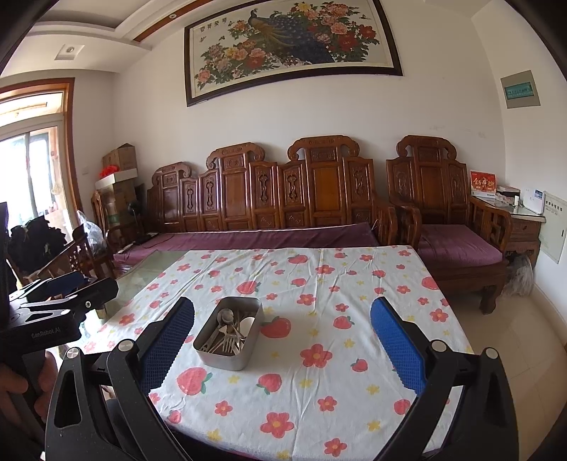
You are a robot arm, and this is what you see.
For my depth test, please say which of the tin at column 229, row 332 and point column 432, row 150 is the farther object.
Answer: point column 432, row 150
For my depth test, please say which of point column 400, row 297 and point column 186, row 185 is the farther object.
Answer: point column 186, row 185
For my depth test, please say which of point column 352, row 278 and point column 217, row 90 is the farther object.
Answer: point column 217, row 90
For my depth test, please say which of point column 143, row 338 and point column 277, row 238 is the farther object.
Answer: point column 277, row 238
